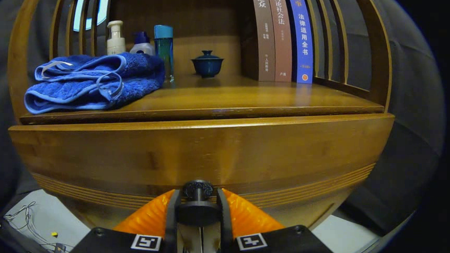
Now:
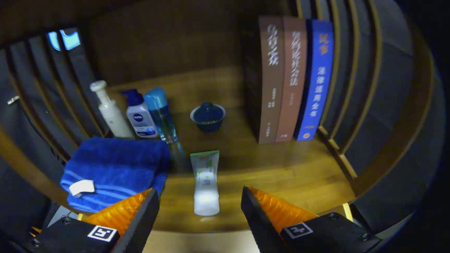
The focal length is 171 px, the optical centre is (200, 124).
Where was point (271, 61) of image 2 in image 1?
[260, 5]
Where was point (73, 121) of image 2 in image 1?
[78, 49]
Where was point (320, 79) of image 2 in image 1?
[302, 22]
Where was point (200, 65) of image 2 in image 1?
[203, 32]
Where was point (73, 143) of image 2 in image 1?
hidden
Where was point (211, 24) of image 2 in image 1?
[216, 3]
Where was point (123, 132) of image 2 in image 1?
hidden
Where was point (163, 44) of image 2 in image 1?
[175, 14]
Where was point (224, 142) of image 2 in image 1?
[222, 80]
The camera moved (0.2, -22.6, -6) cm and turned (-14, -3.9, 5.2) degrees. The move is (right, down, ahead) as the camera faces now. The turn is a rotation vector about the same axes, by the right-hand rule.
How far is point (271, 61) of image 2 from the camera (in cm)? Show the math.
In image 1: (260, 5)
Lens distortion: too large to triangulate
Depth ~ 22.0 cm
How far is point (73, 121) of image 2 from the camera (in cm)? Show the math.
In image 1: (78, 49)
Lens distortion: too large to triangulate
Depth ~ 30.5 cm
